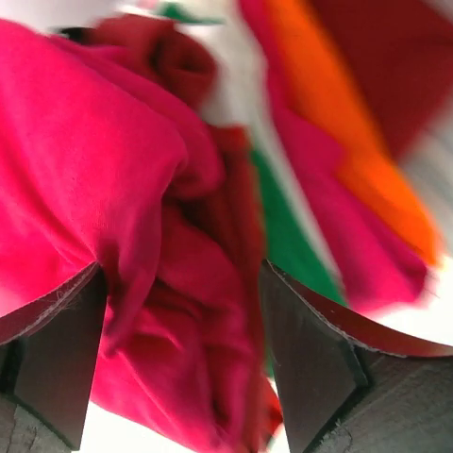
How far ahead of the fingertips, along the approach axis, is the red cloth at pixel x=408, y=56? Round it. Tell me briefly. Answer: 11 centimeters ahead.
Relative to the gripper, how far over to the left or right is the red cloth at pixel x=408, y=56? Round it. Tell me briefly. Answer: I'd say 12 centimeters to the right.
